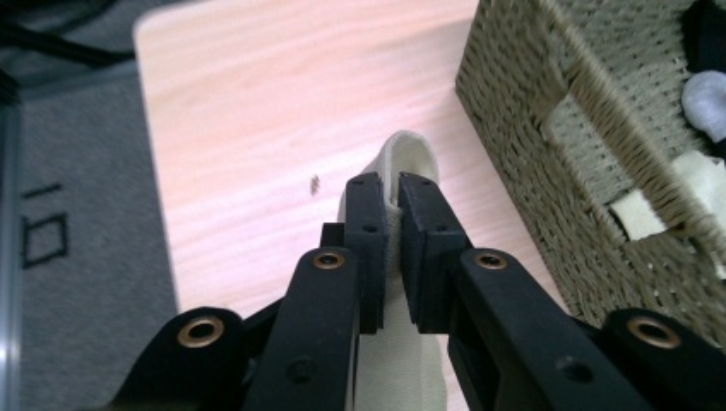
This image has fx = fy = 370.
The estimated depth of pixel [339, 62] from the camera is 31.9 centimeters.
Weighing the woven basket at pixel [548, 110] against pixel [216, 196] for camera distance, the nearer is the woven basket at pixel [548, 110].
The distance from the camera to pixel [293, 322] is 6.0 centimeters.
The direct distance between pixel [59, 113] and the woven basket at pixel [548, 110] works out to 130.0 centimeters.
